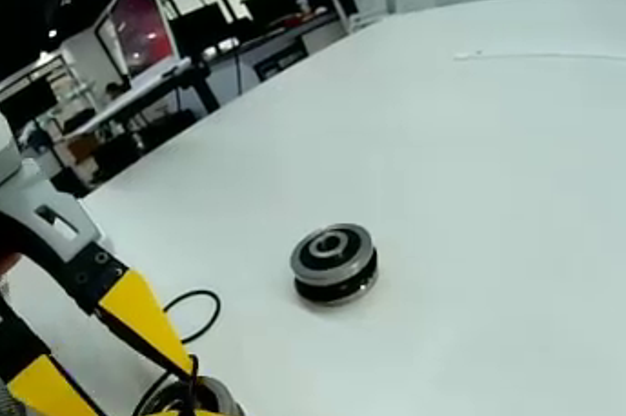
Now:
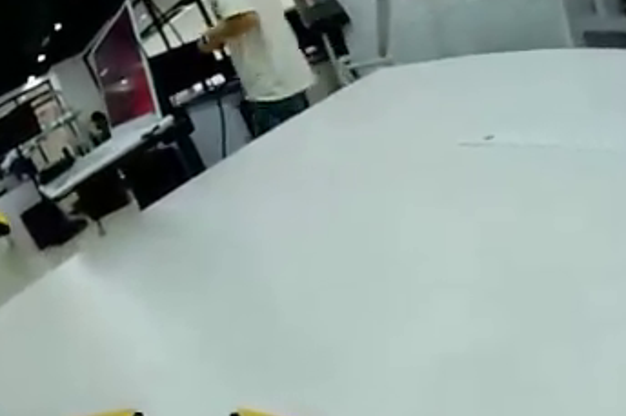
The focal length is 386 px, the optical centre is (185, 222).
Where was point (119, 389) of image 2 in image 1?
[155, 258]
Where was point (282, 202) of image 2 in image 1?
[296, 115]
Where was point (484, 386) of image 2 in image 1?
[485, 201]
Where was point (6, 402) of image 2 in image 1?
[44, 296]
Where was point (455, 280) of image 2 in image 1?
[450, 141]
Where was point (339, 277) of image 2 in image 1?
[349, 151]
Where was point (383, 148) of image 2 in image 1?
[385, 70]
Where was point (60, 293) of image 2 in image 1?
[93, 212]
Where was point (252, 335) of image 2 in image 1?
[274, 198]
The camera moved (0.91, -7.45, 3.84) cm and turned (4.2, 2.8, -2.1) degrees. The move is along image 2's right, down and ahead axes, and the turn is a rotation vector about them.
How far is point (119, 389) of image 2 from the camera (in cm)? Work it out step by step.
In image 1: (155, 258)
Lens distortion: too large to triangulate
Depth ≈ 26.6 cm
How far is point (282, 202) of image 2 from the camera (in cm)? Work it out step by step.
In image 1: (296, 115)
Lens distortion: too large to triangulate
Depth ≈ 44.0 cm
